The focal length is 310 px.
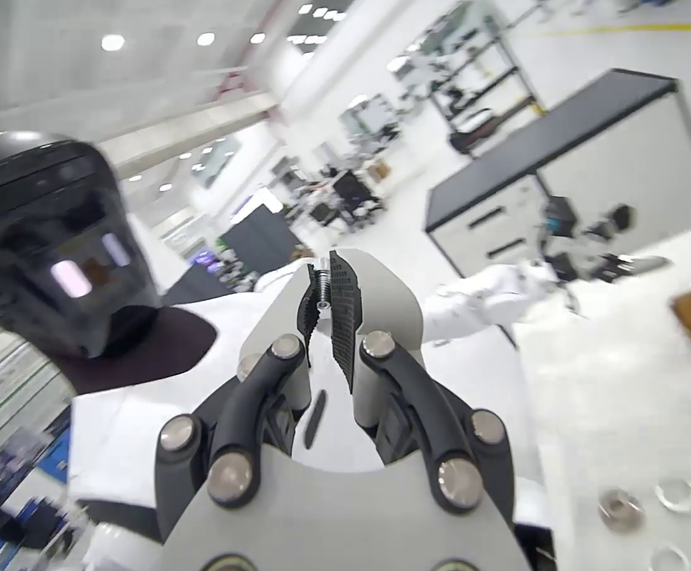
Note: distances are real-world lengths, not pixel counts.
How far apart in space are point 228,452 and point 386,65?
234.28 inches

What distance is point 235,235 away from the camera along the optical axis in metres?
4.173

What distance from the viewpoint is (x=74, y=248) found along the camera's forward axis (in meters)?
0.272

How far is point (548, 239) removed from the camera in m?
0.484

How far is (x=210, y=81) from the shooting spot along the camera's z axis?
492.5 centimetres

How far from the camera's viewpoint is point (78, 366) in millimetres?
313

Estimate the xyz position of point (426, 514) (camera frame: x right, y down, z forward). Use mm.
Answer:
(14, 41, 55)

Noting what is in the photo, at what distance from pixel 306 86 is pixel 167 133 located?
2.585 metres

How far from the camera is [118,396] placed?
30.1 cm

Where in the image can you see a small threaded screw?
(320, 293)

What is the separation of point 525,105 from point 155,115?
529.2cm

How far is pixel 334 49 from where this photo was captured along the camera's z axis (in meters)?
4.923

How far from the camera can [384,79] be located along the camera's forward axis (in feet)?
15.838

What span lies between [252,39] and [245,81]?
822 millimetres

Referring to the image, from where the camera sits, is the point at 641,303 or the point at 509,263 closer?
the point at 641,303

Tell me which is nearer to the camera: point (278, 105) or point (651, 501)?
point (651, 501)

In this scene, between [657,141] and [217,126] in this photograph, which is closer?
[657,141]

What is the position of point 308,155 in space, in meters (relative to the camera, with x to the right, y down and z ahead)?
(-0.811, -2.515, 5.805)
